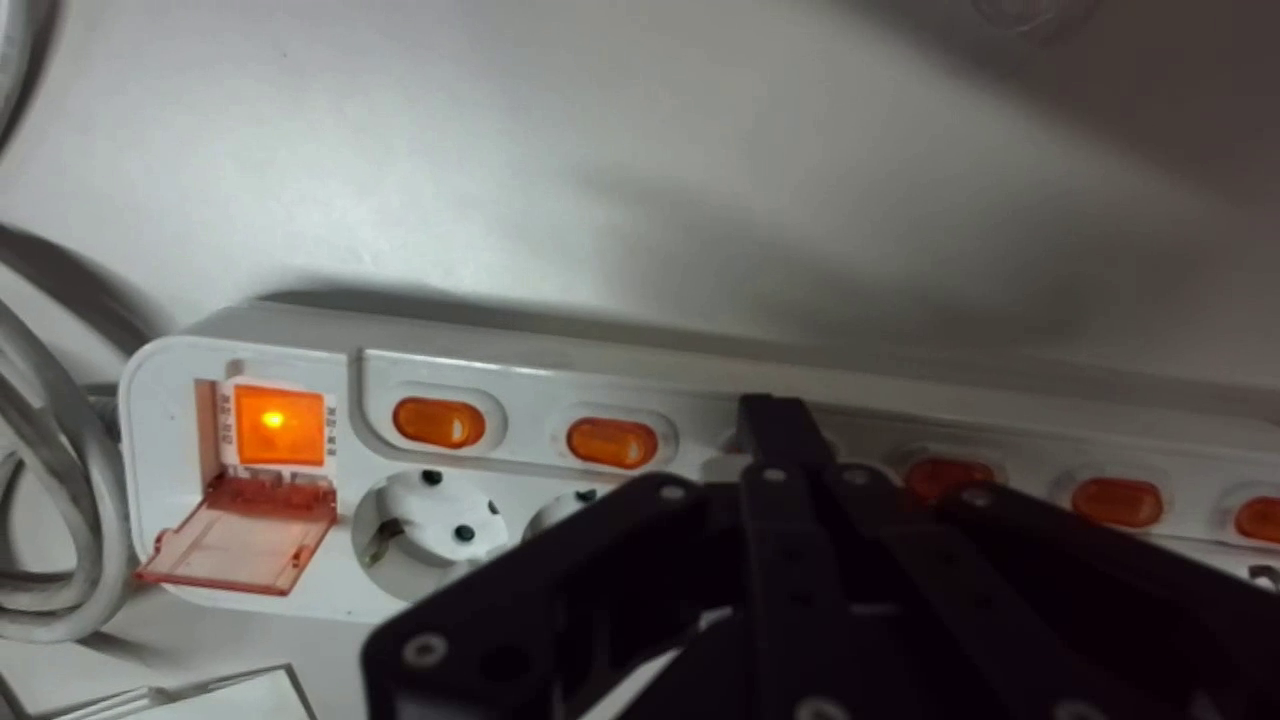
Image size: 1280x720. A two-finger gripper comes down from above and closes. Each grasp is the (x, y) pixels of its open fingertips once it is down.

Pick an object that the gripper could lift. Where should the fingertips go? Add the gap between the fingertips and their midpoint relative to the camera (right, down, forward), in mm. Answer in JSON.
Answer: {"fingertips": [[243, 602], [270, 465]], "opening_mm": 38, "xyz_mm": [-94, 42, 178]}

